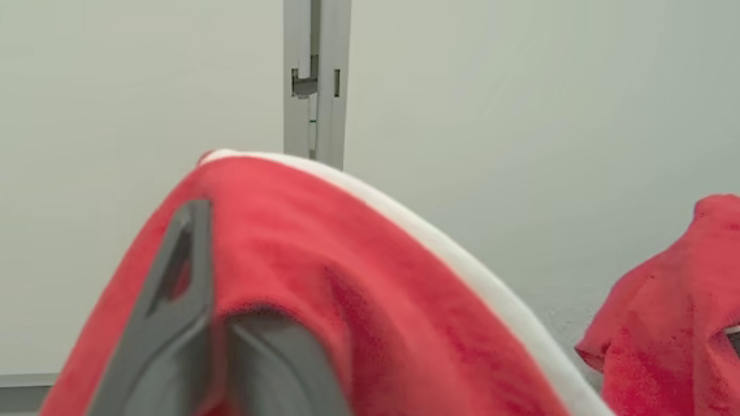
At what distance from the camera does the surface at [470, 43] appear?

Approx. 0.827 m

how far is it the surface at [597, 325] to the surface at [487, 213]

Approx. 0.512 m

What's the as-the-crow-flies distance from the surface at [635, 7] to the surface at [56, 178]?

Approx. 0.747 m

Work out which of the surface at [598, 79] and the surface at [597, 325] is closer to the camera.

The surface at [597, 325]

Check which of the surface at [57, 168] and the surface at [487, 213] is farther from the camera.

The surface at [487, 213]

